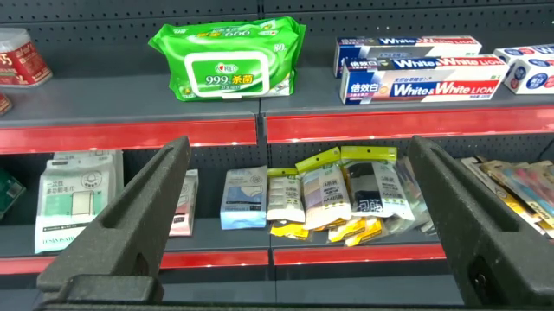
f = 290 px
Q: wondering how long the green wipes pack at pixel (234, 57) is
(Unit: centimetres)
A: about 18.3 centimetres
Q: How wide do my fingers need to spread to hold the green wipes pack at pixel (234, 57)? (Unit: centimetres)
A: about 11.0 centimetres
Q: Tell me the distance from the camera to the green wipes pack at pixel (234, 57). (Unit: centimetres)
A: about 39.0 centimetres
